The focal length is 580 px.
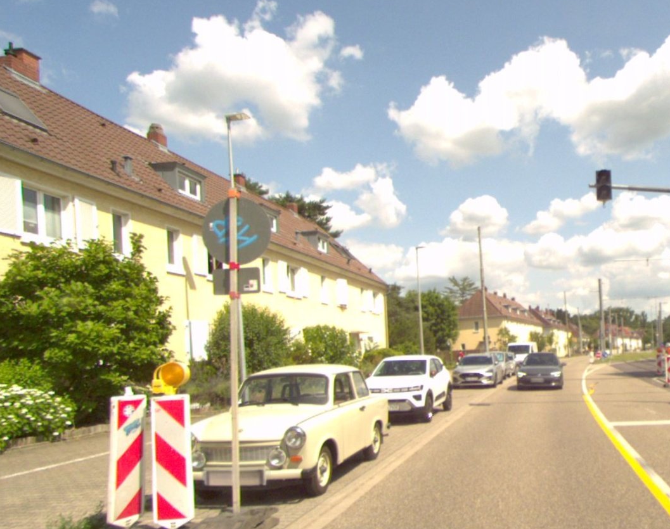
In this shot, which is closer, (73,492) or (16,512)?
(16,512)

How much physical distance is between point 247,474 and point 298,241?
2505 centimetres

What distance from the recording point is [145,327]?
14.6 meters

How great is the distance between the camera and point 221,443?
645cm

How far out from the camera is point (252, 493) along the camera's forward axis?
20.1ft

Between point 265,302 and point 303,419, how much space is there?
61.5ft

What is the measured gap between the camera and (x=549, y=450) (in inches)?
342

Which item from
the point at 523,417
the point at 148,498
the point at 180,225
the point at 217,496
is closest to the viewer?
the point at 148,498

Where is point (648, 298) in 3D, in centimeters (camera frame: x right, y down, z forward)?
(3623, 315, 6089)

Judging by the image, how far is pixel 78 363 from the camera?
45.2 feet

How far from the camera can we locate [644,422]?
11.1 meters

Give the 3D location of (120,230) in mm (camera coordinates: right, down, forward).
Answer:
(-5428, -760, 19344)

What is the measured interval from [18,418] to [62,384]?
1949 millimetres

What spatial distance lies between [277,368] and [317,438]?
48.0 feet

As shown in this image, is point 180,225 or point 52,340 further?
point 180,225

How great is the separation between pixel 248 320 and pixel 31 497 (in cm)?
1347

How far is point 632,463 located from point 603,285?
6321cm

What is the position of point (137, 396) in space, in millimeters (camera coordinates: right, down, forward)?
(-4612, 3467, 16749)

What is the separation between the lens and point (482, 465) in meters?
7.89

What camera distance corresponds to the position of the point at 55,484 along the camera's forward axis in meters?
8.79

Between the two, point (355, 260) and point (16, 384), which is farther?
point (355, 260)

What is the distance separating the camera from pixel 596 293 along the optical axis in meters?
64.2

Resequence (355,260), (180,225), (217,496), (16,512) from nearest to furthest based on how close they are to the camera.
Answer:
(217,496) → (16,512) → (180,225) → (355,260)
